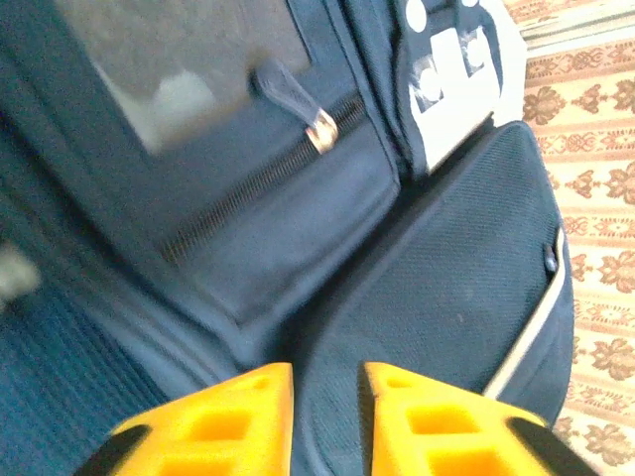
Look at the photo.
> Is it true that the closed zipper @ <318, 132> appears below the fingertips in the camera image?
no
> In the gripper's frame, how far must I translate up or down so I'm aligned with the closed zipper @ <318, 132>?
1.8 in up
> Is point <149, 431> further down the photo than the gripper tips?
yes
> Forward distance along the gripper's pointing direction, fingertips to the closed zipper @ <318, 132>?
about 3.1 in
